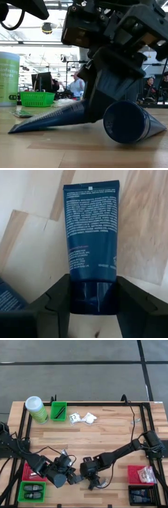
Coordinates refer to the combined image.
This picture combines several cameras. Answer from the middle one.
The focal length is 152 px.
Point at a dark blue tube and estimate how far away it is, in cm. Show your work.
Location: (91, 239)
Endpoints: (91, 182), (91, 314)
Span in the image = 314 - 182 = 132 px
True span ≈ 9.0 cm
Distance from the camera = focal length * true span / span in the image = 152 * 9.0 / 132 = 10.4 cm
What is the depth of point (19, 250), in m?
0.127
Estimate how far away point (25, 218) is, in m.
0.130
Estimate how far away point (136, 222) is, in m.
0.117
